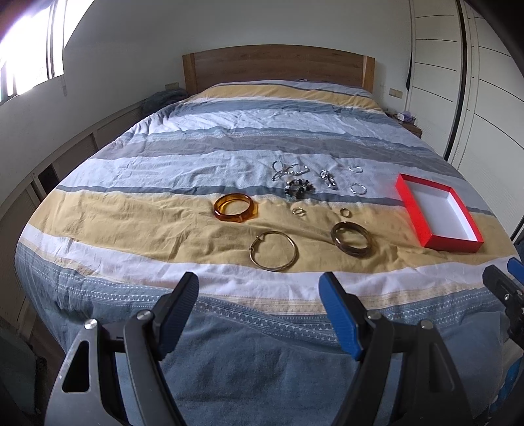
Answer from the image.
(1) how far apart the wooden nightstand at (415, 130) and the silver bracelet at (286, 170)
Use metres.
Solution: roughly 1.866 m
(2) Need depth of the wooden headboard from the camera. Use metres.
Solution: roughly 1.509 m
